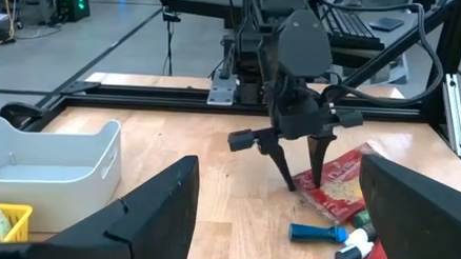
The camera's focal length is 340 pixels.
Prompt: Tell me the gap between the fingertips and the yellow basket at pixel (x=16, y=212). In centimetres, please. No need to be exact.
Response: ~36 cm

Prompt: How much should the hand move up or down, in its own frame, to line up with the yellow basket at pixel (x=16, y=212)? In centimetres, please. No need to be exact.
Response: down 17 cm

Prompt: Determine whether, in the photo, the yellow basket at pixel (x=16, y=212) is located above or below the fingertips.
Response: below

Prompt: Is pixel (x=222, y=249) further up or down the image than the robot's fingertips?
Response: down

